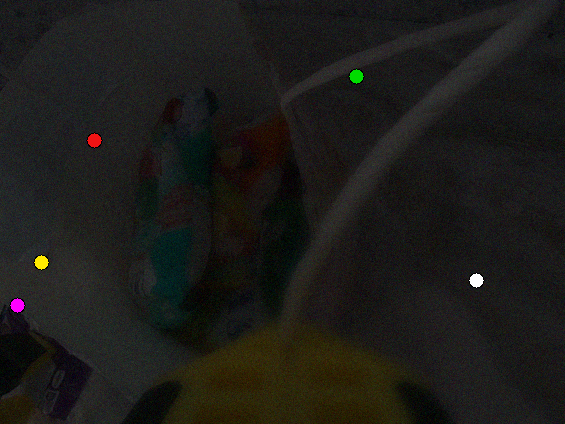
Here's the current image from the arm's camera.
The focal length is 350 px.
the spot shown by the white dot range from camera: 0.320 m.
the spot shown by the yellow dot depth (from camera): 0.208 m.
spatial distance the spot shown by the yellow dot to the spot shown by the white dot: 0.348 m.
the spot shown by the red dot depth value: 0.241 m.
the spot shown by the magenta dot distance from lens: 0.182 m.
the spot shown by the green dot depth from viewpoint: 0.436 m.
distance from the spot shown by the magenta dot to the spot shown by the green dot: 0.411 m.
